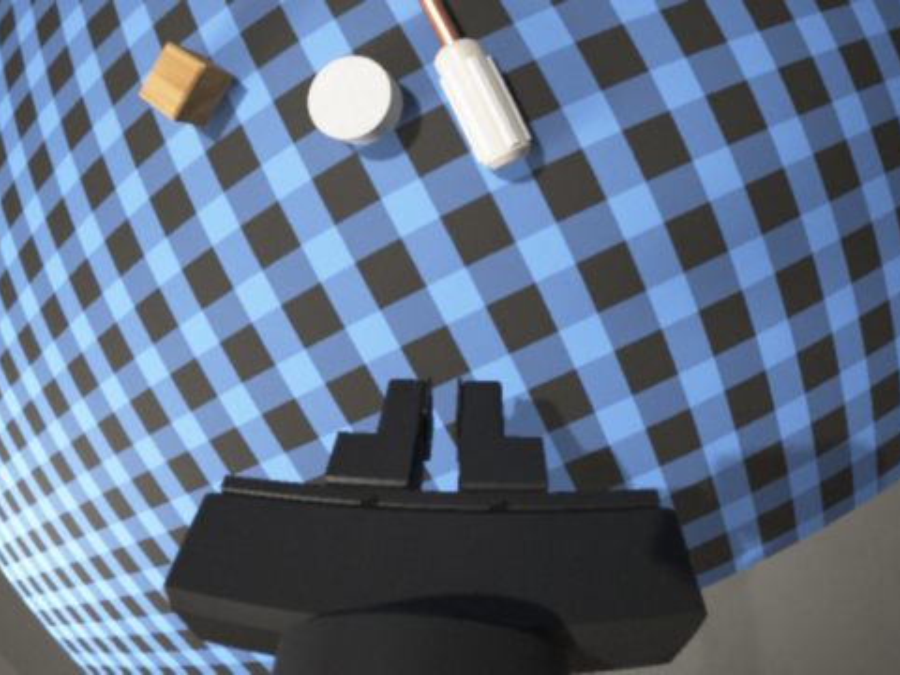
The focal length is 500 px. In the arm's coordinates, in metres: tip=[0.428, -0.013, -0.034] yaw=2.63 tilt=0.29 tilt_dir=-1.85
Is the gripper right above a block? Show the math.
Block: pixel (186, 85)
Going straight down, the gripper lands at: (457, 365)
Offset right in the picture ≈ -0.113 m
Offset up in the picture ≈ 0.126 m
Picture right, in the arm's axes = (cos(yaw), sin(yaw)) = (cos(2.63), sin(2.63)) = (-0.872, 0.490)
Picture up, in the arm's axes = (-sin(yaw), cos(yaw)) = (-0.490, -0.872)
Move = offset right · picture right + offset up · picture up = -0.113 · (-0.872, 0.490) + 0.126 · (-0.490, -0.872) = (0.037, -0.165) m
Goal = tip + move = (0.428, -0.013) + (0.037, -0.165) = (0.465, -0.178) m
Distance to move = √(0.037² + (-0.165)²) = 0.169 m
Lined up (within 0.02 m)? 0.169 ≥ 0.02, so no
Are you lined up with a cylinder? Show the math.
Cylinder: pixel (355, 100)
Going straight down, the gripper lands at: (457, 365)
Offset right in the picture ≈ -0.038 m
Offset up in the picture ≈ 0.111 m
Picture right, in the arm's axes = (cos(yaw), sin(yaw)) = (cos(2.63), sin(2.63)) = (-0.872, 0.490)
Picture up, in the arm's axes = (-sin(yaw), cos(yaw)) = (-0.490, -0.872)
Move = offset right · picture right + offset up · picture up = -0.038 · (-0.872, 0.490) + 0.111 · (-0.490, -0.872) = (-0.021, -0.115) m
Goal = tip + move = (0.428, -0.013) + (-0.021, -0.115) = (0.407, -0.128) m
Distance to move = √((-0.021)² + (-0.115)²) = 0.117 m
Lined up (within 0.02 m)? 0.117 ≥ 0.02, so no
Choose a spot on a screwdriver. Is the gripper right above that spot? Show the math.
Screwdriver: pixel (477, 94)
Going straight down, the gripper lands at: (457, 365)
Offset right in the picture ≈ 0.009 m
Offset up in the picture ≈ 0.111 m
Picture right, in the arm's axes = (cos(yaw), sin(yaw)) = (cos(2.63), sin(2.63)) = (-0.872, 0.490)
Picture up, in the arm's axes = (-sin(yaw), cos(yaw)) = (-0.490, -0.872)
Move = offset right · picture right + offset up · picture up = 0.009 · (-0.872, 0.490) + 0.111 · (-0.490, -0.872) = (-0.062, -0.092) m
Goal = tip + move = (0.428, -0.013) + (-0.062, -0.092) = (0.366, -0.105) m
Distance to move = √((-0.062)² + (-0.092)²) = 0.111 m
Lined up (within 0.02 m)? 0.111 ≥ 0.02, so no
